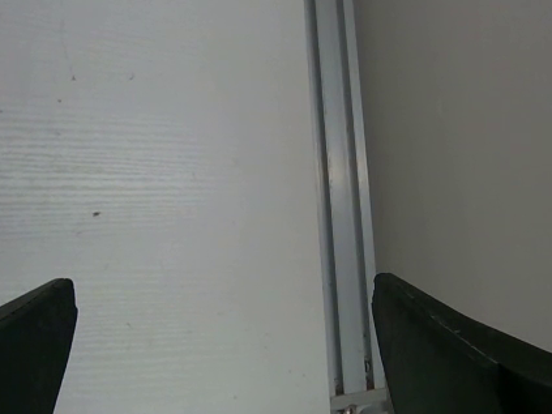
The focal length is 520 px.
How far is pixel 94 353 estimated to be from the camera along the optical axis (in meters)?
0.296

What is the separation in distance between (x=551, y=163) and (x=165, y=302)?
0.852 ft

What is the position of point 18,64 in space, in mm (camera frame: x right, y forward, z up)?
(-153, 298, 85)

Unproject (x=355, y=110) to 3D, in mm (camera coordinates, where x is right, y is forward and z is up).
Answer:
(67, 445, 82)

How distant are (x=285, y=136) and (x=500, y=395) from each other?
320mm

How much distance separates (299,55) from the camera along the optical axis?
0.404 metres

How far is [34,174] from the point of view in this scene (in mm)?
294

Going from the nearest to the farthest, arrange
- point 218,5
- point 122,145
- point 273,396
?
point 122,145, point 273,396, point 218,5

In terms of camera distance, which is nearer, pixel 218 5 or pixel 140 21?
pixel 140 21

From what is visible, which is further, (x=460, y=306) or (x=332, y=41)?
(x=332, y=41)

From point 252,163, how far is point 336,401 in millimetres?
191

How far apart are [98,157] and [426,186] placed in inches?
9.95

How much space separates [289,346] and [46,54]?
0.249 metres

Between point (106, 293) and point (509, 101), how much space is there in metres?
0.295

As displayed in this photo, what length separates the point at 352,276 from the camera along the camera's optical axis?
41.7 cm

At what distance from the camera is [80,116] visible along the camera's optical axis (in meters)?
0.312

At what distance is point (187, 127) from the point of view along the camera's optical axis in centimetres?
34.8

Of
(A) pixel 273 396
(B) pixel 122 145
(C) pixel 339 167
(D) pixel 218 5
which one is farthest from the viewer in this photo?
(C) pixel 339 167

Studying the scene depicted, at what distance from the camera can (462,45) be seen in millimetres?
395

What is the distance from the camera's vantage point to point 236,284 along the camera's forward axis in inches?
13.71

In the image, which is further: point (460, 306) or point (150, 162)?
point (460, 306)

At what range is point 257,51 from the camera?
38.5 cm

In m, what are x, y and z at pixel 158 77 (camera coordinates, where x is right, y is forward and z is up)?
(-0.079, 0.343, 0.086)
